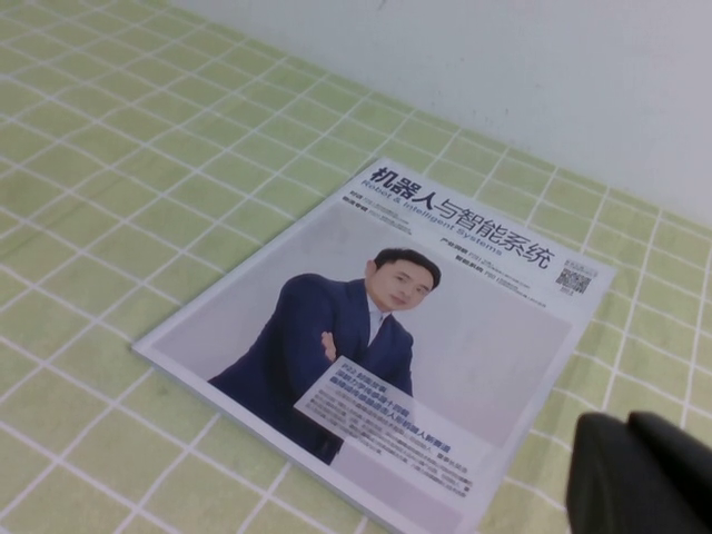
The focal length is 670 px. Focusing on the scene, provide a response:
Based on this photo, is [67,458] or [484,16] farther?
[484,16]

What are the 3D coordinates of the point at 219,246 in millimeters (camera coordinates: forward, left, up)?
(466, 93, 24)

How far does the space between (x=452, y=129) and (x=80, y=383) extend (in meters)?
0.408

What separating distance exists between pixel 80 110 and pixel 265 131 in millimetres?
147

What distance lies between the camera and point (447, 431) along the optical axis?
15.45 inches

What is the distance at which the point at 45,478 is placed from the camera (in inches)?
13.05

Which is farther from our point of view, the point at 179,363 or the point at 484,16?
the point at 484,16

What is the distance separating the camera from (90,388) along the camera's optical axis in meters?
0.370

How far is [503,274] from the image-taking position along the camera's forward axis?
1.646 ft

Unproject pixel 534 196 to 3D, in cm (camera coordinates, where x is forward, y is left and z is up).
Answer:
(58.3, -15.5, 7.3)

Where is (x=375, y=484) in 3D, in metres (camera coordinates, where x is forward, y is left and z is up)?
(0.360, -0.011, -0.108)

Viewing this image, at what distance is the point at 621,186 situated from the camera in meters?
0.611

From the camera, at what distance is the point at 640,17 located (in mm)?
518

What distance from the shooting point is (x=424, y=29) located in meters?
0.603

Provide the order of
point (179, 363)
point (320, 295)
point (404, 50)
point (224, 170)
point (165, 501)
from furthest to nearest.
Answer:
point (404, 50) > point (224, 170) > point (320, 295) > point (179, 363) > point (165, 501)

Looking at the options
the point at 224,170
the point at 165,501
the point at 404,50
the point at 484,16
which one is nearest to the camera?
the point at 165,501

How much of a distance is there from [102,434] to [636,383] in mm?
332

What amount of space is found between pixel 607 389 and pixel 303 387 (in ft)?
0.656

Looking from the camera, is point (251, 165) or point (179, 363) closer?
point (179, 363)

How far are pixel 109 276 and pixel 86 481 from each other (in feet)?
0.462

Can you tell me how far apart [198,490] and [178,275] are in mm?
151

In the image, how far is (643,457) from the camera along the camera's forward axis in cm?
9.7

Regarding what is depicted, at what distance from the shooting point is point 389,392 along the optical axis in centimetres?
40.5
